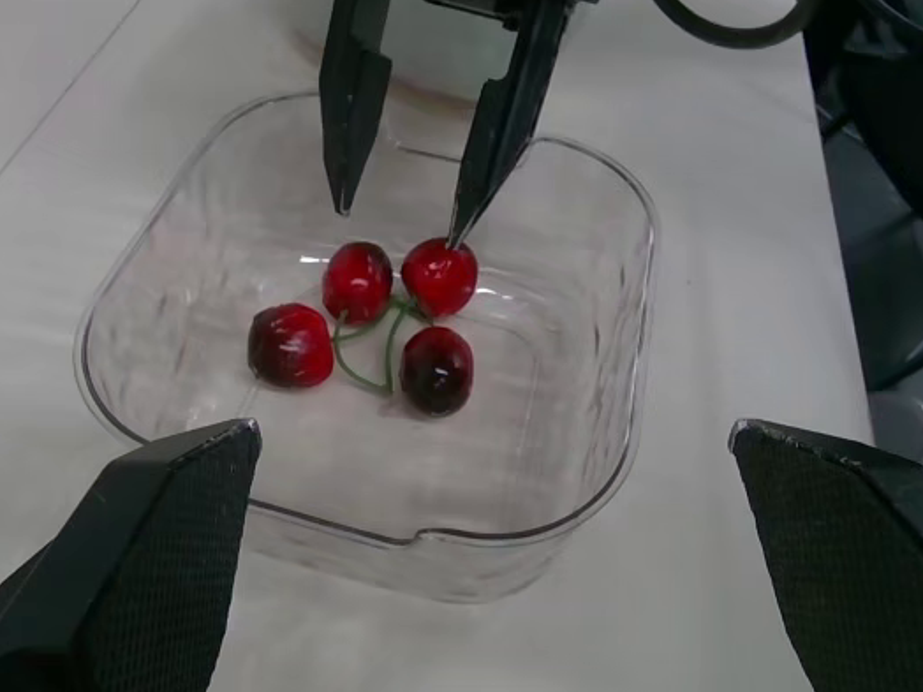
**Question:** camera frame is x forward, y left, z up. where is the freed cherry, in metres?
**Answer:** (0.241, 0.000, 0.009)

